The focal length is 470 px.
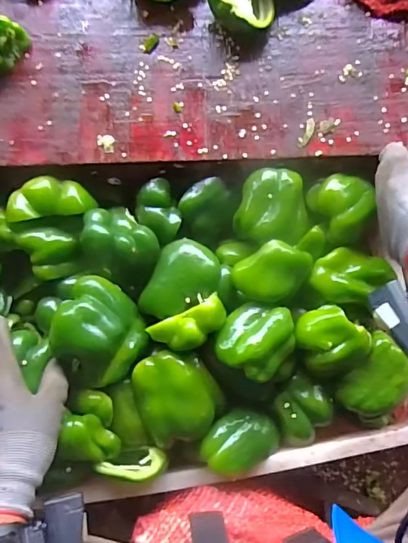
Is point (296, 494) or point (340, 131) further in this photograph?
point (296, 494)

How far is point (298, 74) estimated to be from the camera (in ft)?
1.635

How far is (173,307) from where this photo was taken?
463 millimetres

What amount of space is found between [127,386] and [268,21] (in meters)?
0.410

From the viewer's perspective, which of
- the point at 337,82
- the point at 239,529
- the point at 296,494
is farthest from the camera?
the point at 296,494

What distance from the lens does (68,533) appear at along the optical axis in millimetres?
374

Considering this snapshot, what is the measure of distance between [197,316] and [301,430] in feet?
0.543

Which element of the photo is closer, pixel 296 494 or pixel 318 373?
pixel 318 373

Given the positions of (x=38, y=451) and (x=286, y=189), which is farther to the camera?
(x=286, y=189)

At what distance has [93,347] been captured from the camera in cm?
43.6

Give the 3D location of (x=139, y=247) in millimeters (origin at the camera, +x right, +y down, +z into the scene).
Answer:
(-65, -24, 472)

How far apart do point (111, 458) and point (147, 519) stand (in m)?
0.074

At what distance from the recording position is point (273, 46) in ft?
1.658

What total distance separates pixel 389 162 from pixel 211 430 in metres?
0.308

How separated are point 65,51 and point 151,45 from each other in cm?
9.1

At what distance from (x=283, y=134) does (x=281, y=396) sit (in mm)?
273

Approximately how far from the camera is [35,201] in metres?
0.478

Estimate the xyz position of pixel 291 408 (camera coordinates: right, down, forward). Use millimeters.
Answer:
(90, 142, 478)

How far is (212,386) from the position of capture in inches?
18.52

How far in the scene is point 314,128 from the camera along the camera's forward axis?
0.482m

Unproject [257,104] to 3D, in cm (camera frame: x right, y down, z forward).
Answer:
(5.7, -17.7, 49.1)

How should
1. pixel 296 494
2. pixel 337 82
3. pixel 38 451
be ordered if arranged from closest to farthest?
pixel 38 451, pixel 337 82, pixel 296 494

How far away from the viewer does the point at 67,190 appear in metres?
0.487
